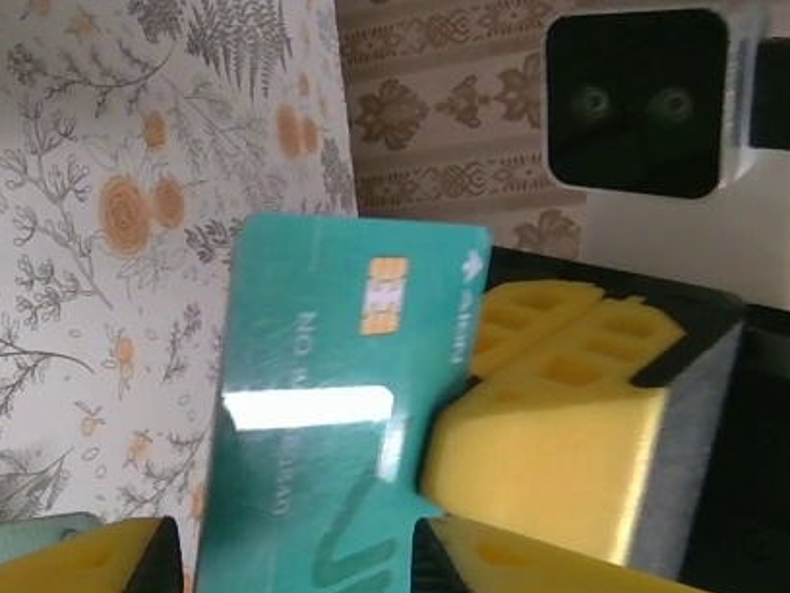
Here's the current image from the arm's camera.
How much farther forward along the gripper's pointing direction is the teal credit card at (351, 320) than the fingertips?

19 millimeters

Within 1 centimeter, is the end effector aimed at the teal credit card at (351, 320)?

No

